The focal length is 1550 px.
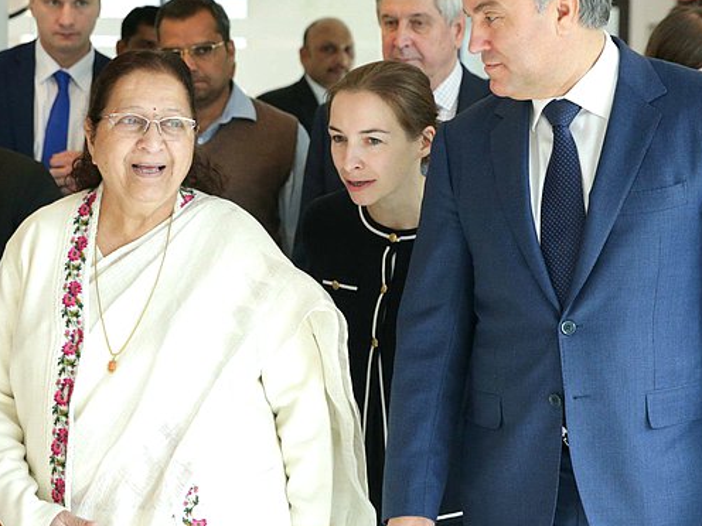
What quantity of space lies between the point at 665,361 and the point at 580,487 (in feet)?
0.79

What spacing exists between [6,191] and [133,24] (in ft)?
7.48

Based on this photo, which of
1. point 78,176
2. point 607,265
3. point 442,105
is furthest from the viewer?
point 442,105

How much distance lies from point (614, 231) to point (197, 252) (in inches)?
29.3

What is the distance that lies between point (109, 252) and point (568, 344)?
841 mm

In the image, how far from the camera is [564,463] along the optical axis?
250 cm

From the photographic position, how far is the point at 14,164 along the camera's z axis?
3821 millimetres

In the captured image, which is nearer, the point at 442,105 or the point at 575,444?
the point at 575,444

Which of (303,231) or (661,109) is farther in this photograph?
(303,231)

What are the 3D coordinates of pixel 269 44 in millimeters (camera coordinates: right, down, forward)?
(-411, -1105, 7824)

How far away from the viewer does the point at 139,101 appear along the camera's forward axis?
2.71m

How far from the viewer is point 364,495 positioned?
2837 mm

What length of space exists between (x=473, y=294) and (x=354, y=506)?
0.50 metres

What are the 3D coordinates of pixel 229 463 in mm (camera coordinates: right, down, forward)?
(-203, 336, 2612)

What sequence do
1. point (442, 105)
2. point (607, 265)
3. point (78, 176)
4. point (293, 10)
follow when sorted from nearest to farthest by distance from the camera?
1. point (607, 265)
2. point (78, 176)
3. point (442, 105)
4. point (293, 10)

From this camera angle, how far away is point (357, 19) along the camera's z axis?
792 centimetres

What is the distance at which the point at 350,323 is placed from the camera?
315 centimetres

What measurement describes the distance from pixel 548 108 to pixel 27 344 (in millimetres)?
981

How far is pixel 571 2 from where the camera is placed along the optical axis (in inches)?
95.1

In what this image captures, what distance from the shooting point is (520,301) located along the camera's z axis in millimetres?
2469

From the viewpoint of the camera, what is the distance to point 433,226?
261cm

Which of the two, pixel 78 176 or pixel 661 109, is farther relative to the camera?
pixel 78 176

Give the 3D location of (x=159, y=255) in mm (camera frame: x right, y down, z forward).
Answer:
(-331, -14, 2691)
